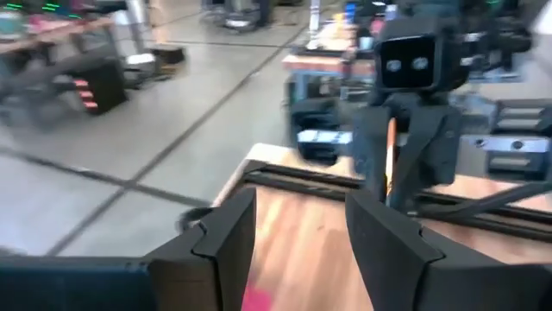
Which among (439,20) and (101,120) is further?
(101,120)

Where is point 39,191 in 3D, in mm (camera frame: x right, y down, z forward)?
(-1821, 256, 2108)

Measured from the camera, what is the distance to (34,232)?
177.4 cm

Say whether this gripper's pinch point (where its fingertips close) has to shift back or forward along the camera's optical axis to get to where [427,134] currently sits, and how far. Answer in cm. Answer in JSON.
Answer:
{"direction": "forward", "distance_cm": 7.3}

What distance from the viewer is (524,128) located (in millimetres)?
187

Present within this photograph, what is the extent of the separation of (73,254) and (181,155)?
1035 millimetres

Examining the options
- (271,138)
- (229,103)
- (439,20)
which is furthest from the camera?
(229,103)

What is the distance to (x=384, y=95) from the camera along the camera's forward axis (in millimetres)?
224

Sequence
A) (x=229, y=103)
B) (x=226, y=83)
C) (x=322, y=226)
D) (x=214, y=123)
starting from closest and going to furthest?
(x=322, y=226), (x=214, y=123), (x=229, y=103), (x=226, y=83)

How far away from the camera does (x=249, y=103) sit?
3.161 meters

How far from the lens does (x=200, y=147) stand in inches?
97.97

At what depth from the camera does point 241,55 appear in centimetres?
456.7

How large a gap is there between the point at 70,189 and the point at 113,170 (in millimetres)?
319

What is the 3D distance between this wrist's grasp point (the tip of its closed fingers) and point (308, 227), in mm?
537

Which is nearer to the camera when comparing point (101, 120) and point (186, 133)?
point (186, 133)

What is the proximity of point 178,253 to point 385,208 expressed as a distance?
0.204 feet

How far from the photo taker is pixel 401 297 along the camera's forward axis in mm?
68

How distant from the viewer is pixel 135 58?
4.084 m

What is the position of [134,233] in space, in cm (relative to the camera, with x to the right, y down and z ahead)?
(-88.2, 46.9, 171.5)

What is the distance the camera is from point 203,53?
4723mm

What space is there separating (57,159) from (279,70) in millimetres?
2787

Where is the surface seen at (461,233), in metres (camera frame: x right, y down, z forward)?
(0.392, 0.162, 0.591)

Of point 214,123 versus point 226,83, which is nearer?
point 214,123

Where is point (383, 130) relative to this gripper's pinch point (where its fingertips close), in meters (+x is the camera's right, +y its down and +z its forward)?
(0.064, -0.038, 0.087)

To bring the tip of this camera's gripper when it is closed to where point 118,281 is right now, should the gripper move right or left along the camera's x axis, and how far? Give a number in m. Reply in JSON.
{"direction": "left", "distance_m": 0.030}

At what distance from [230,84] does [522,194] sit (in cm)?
344.3

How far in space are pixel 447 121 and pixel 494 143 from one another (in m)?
0.038
